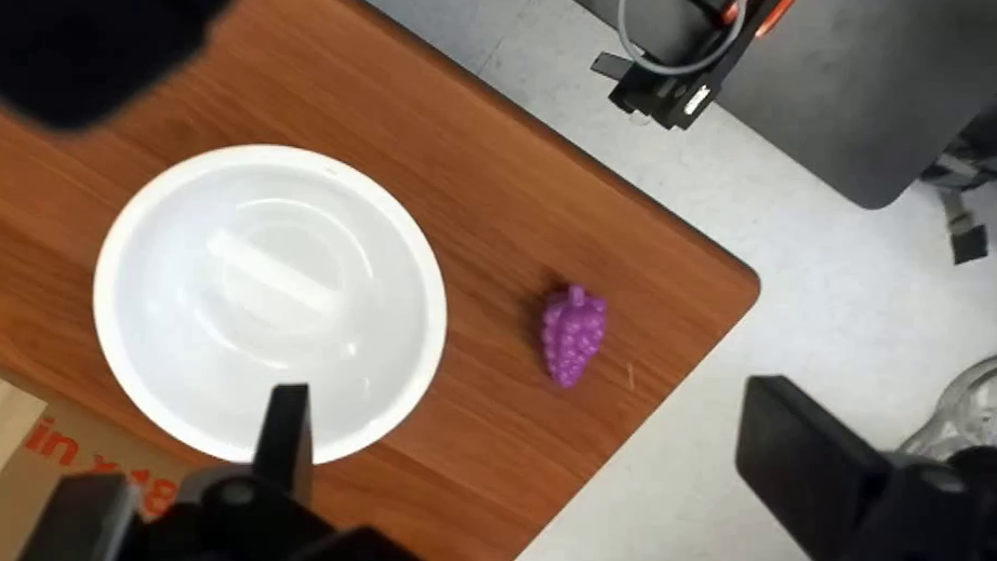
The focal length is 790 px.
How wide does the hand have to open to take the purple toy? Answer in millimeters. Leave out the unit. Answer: 38
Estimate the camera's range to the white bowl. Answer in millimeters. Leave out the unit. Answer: 539
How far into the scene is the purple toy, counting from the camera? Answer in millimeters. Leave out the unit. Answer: 513
